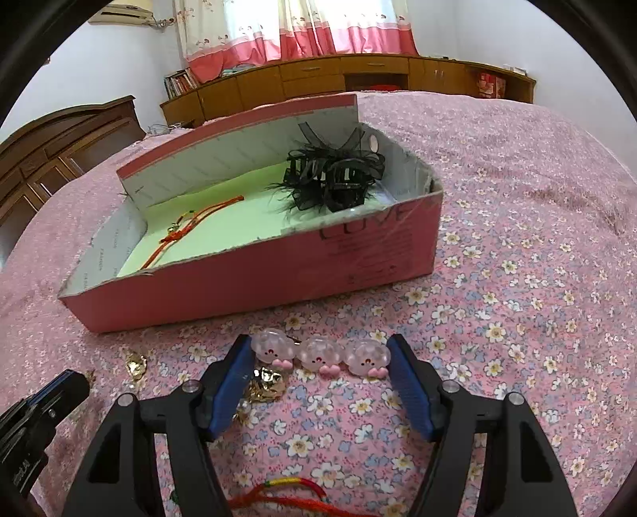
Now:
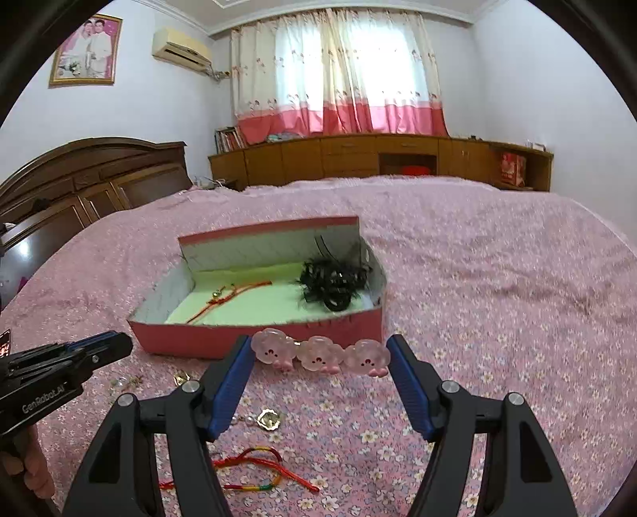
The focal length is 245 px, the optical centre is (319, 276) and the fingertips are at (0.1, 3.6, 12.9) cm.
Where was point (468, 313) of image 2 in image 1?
[519, 215]
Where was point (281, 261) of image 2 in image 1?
[255, 168]
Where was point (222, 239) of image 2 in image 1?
[171, 155]
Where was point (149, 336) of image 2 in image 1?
[90, 308]
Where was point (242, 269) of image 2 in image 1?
[203, 189]
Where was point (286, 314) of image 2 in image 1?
[271, 229]
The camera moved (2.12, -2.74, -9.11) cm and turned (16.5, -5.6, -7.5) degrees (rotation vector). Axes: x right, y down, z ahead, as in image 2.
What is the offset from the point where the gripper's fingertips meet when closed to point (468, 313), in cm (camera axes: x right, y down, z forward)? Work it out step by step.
Same point in image 1: (519, 215)
Lens distortion: too large to triangulate
Estimated depth ≈ 22.8 cm
Right of the camera ≈ 16.1 cm
Down from the camera ≈ 4.1 cm
From the fingertips = (right, down, depth) - fingertips = (16.1, 4.1, 22.8) - (0.1, 3.6, 12.9) = (16.0, 0.5, 9.9) cm
If I closed now, would that point be between the fingertips? no
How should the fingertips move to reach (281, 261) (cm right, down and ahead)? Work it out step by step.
Same point in image 1: (255, 168)
Lens distortion: too large to triangulate
Estimated depth ≈ 35.0 cm
Right of the camera = (x - centre x) × depth / focal length = (281 - 319) × 35.0 / 245 = -5.4 cm
Down from the camera = (y - centre y) × depth / focal length = (261 - 276) × 35.0 / 245 = -2.1 cm
From the fingertips = (right, down, depth) - fingertips = (-5.4, -2.1, 35.0) - (0.1, 3.6, 12.9) = (-5.5, -5.7, 22.1) cm
If I closed now, would that point be between the fingertips? no
